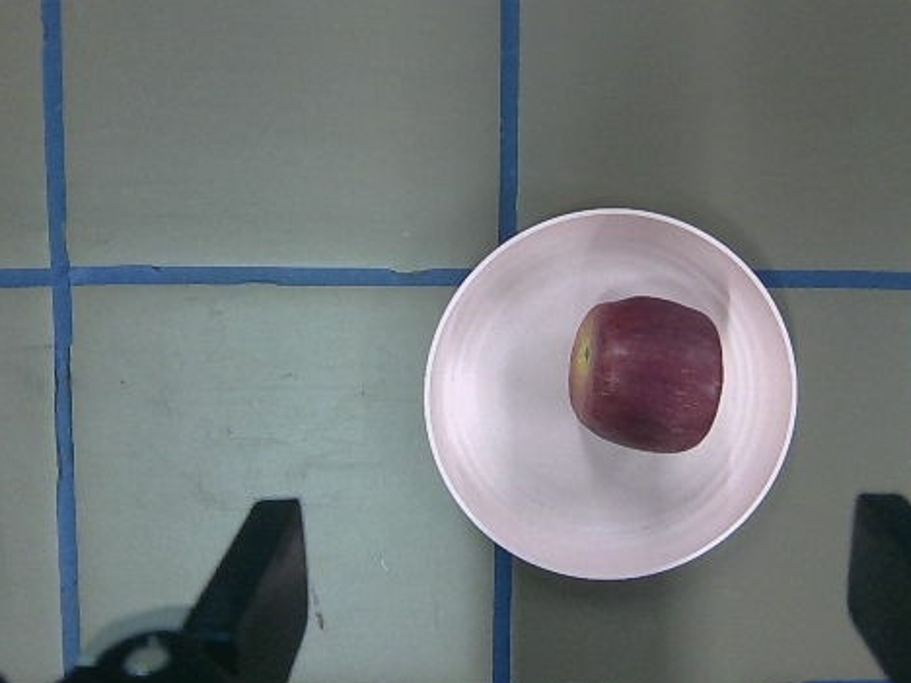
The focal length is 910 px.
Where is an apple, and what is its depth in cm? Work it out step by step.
Location: (647, 353)
Endpoints: (572, 358), (721, 388)
Span in pixels = sqrt((721 - 572)**2 + (388 - 358)**2) = 152 px
Actual span ~ 7.7 cm
Distance from the camera = focal length * actual span / span in pixels = 910 * 7.7 / 152 = 46.1 cm
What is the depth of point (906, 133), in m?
0.50
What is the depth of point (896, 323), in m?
0.51
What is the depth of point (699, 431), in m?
0.43
